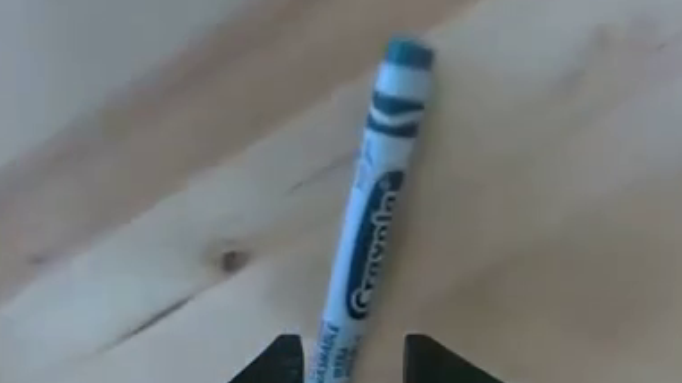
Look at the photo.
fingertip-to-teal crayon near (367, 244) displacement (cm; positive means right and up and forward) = 0.1, 2.3, 0.3
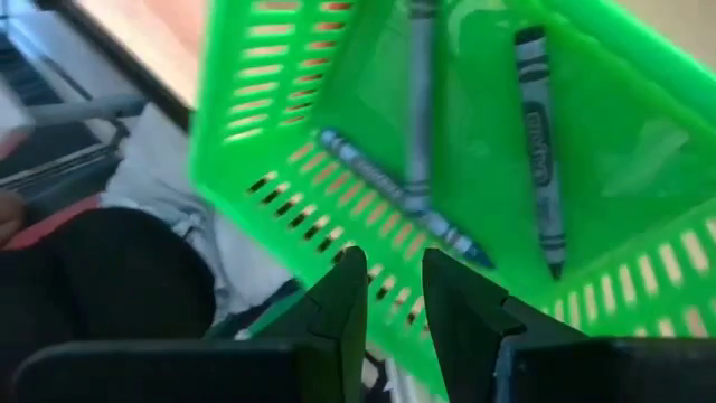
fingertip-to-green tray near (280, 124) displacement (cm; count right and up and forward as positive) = -4.5, 3.3, 5.2
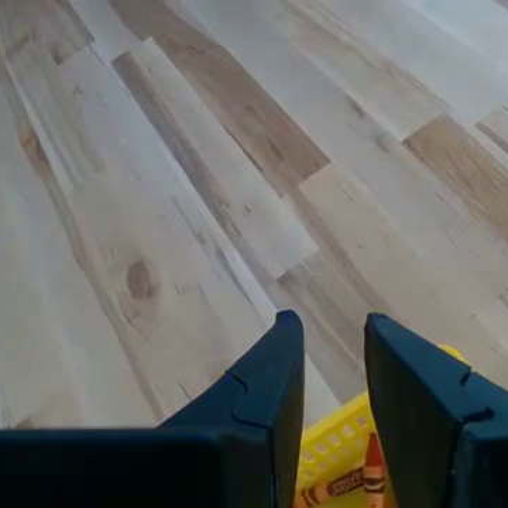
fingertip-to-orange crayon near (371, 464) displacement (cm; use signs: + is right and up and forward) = 2.4, -10.9, 6.7
